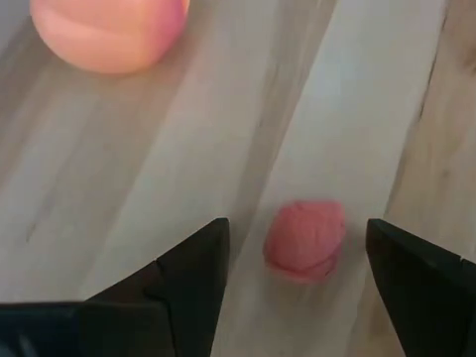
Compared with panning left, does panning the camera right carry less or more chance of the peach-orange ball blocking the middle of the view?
Less
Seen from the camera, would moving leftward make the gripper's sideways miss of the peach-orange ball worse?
No
